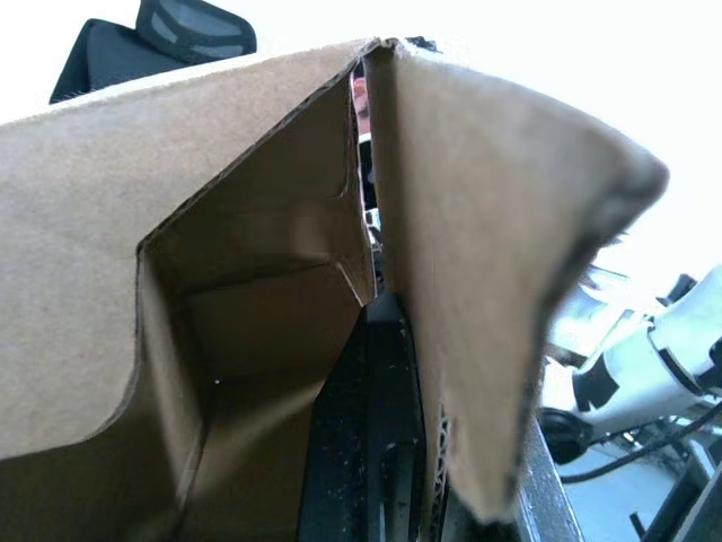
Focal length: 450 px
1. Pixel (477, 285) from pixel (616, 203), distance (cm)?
2.1 centimeters
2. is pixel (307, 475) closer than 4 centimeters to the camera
no
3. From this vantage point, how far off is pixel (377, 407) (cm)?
6.2 centimeters
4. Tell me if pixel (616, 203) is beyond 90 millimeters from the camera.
no
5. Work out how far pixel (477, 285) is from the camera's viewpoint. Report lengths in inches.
2.2 inches
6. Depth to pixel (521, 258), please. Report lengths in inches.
1.8 inches
